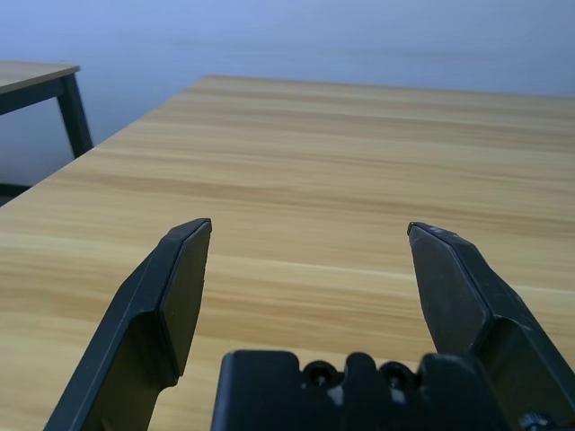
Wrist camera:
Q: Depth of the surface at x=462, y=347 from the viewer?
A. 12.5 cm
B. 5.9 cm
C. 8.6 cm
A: C. 8.6 cm
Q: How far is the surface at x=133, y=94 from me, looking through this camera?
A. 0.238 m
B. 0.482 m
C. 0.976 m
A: C. 0.976 m
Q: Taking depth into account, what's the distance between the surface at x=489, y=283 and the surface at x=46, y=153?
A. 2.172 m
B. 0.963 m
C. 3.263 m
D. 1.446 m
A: D. 1.446 m
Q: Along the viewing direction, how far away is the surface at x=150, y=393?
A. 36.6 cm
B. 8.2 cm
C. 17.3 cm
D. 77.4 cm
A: B. 8.2 cm
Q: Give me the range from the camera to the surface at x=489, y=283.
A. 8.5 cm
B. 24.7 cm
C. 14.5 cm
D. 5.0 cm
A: A. 8.5 cm
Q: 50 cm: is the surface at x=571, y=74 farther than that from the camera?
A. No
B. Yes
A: B. Yes
